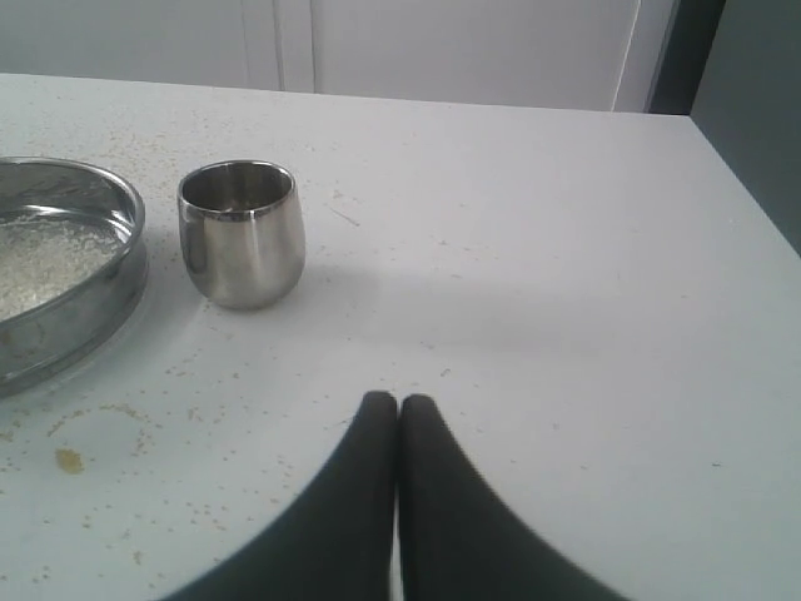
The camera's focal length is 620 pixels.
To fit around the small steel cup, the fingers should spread 7.6 centimeters.
